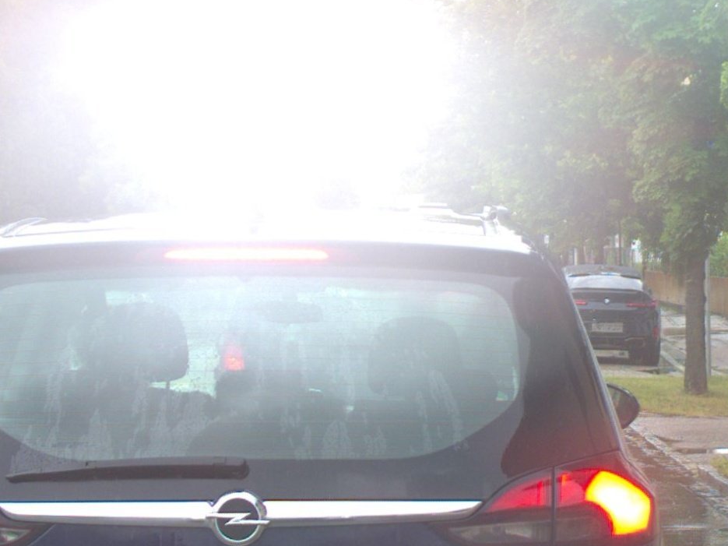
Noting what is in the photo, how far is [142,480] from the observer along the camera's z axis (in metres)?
5.03

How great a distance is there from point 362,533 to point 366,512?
1.7 inches

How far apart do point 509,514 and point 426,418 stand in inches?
9.6

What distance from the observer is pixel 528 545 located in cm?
506

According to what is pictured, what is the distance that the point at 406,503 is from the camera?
198 inches

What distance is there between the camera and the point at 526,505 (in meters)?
5.01

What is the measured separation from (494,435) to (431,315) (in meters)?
0.27

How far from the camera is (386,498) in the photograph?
16.7 ft

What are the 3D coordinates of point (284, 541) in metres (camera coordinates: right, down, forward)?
(-0.15, 0.50, 5.03)

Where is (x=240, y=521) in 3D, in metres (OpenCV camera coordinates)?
(-0.23, 0.46, 5.02)

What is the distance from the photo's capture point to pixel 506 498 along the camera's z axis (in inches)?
200

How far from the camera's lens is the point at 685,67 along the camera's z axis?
94.9 feet

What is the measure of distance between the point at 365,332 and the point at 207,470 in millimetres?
397

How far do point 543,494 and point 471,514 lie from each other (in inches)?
7.2

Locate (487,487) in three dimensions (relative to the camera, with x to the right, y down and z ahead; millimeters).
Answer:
(233, 402, 5032)

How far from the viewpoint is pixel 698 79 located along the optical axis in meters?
32.8

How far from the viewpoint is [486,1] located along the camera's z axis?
56644 mm
